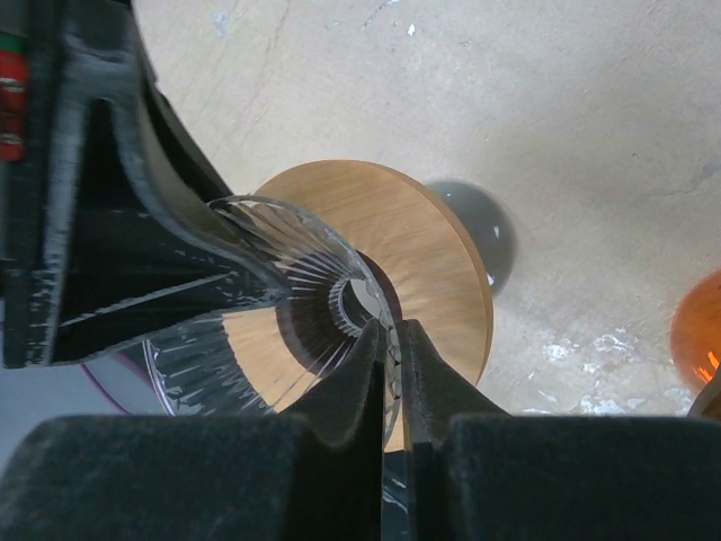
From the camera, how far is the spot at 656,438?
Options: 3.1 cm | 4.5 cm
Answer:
3.1 cm
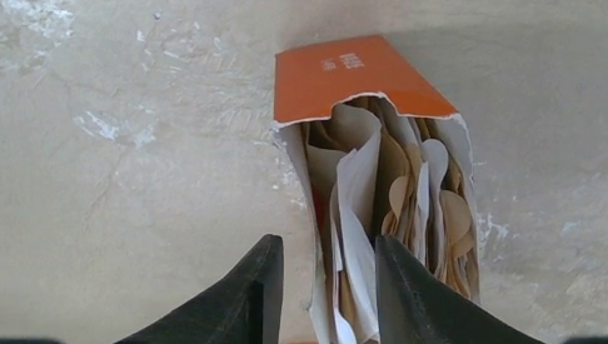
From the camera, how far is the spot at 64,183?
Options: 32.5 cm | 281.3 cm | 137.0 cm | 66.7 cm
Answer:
32.5 cm
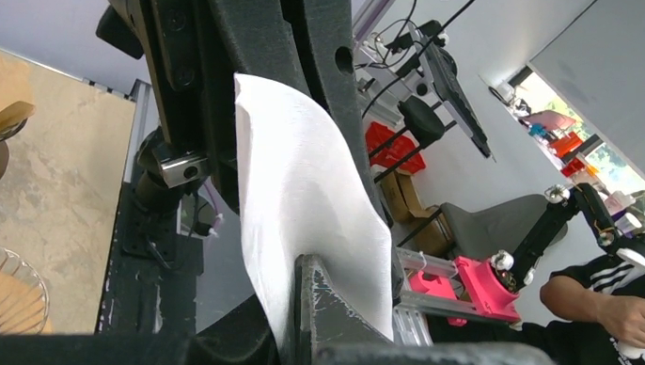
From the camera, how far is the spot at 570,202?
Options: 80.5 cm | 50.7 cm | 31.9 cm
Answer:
80.5 cm
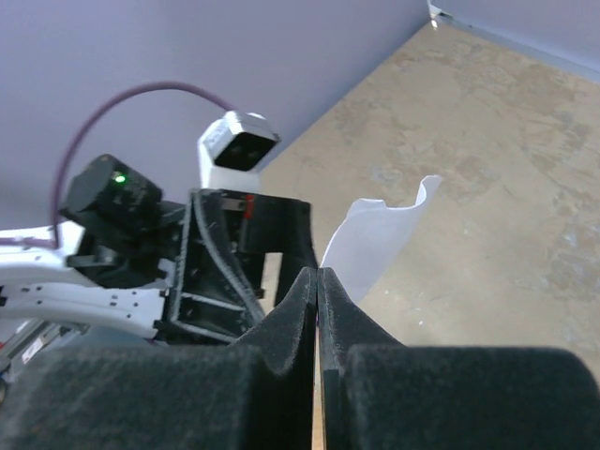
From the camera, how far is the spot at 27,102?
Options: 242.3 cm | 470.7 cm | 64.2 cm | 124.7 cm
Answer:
64.2 cm
